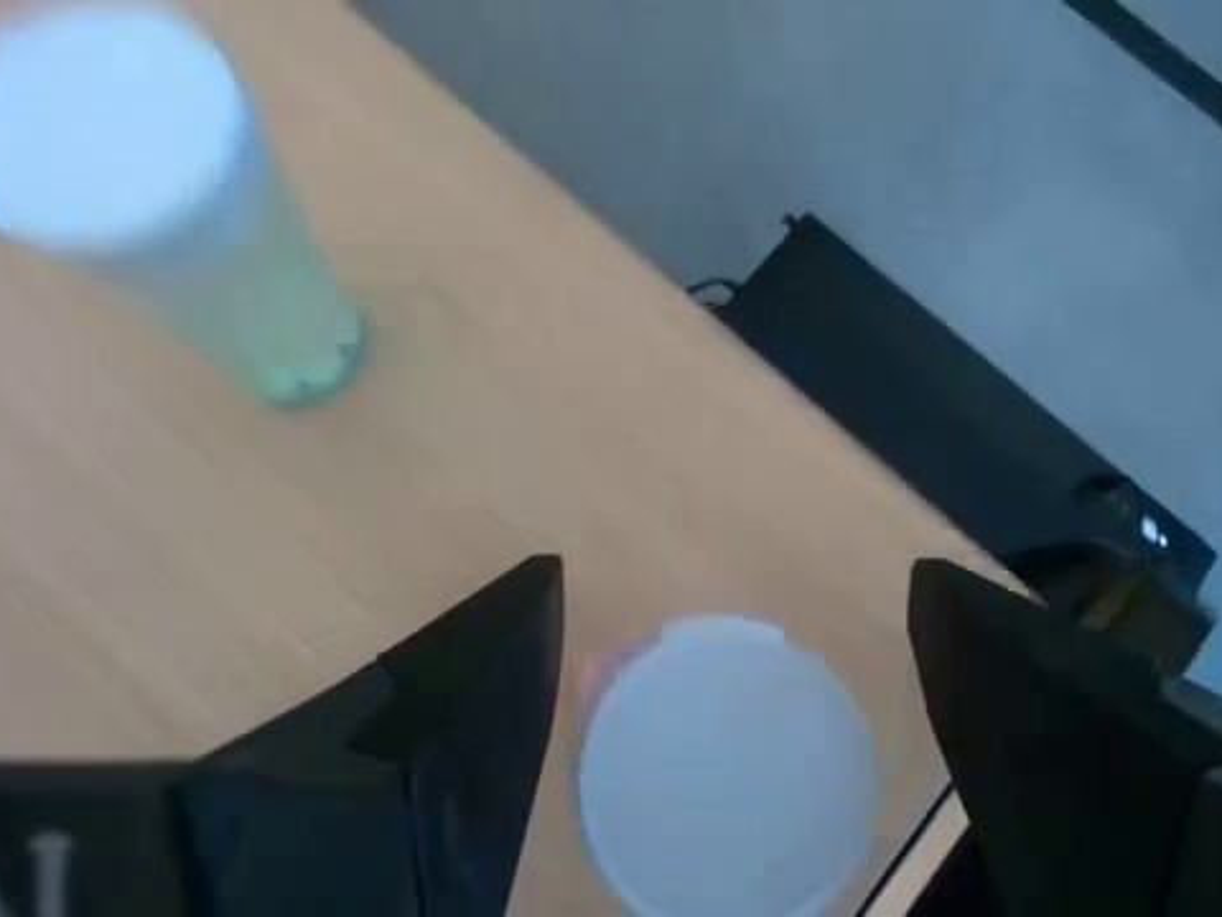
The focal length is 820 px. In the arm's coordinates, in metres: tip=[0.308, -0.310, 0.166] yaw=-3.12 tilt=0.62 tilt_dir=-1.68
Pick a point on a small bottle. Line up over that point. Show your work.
Small bottle: at (105, 156)
Going straight down, the gripper lands at: (714, 604)
Gap right in the picture ≈ -0.065 m
Gap up in the picture ≈ 0.034 m
Picture right, in the arm's axes = (cos(yaw), sin(yaw)) = (cos(-3.12), sin(-3.12)) = (-1.000, -0.022)
Picture up, in the arm's axes = (-sin(yaw), cos(yaw)) = (0.022, -1.000)
Move = gap right × picture right + gap up × picture up = -0.065 × (-1.000, -0.022) + 0.034 × (0.022, -1.000) = (0.066, -0.033) m
New position = tip + move = (0.308, -0.310) + (0.066, -0.033) = (0.374, -0.343) m
Length of the move = √(0.066² + (-0.033)²) = 0.074 m
Lined up to begin with (within 0.02 m)? 0.074 ≥ 0.02, so no
